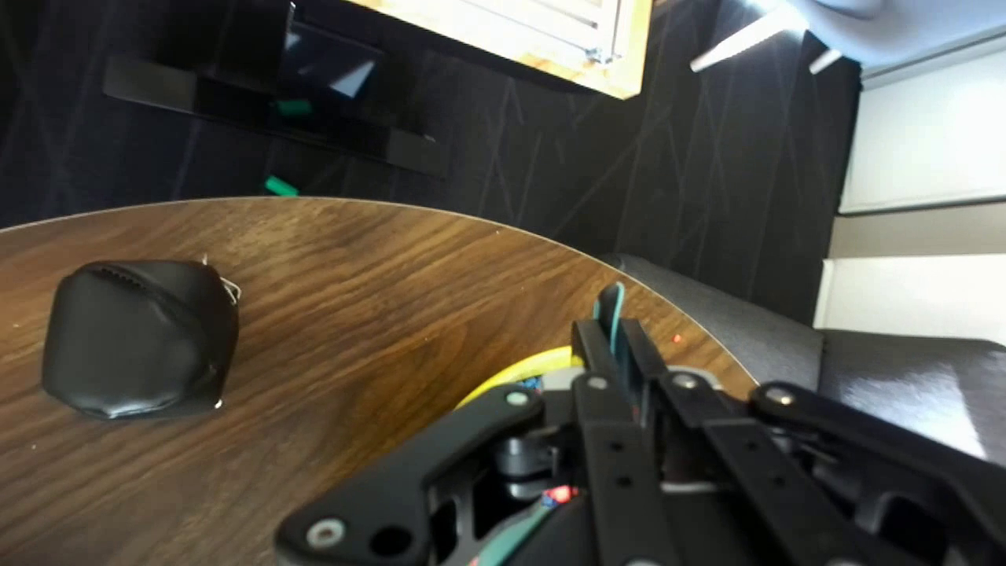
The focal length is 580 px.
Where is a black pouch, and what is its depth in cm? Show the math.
Pixel: (141, 339)
Endpoints: (139, 261), (139, 417)
Apparent size = 417 − 261 = 156 px
Actual size ≈ 5.1 cm
Depth = focal length × actual size ÷ apparent size = 580 × 5.1 ÷ 156 = 19.0 cm
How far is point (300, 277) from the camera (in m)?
0.251
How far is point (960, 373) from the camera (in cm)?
116.1
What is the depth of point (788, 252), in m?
1.773
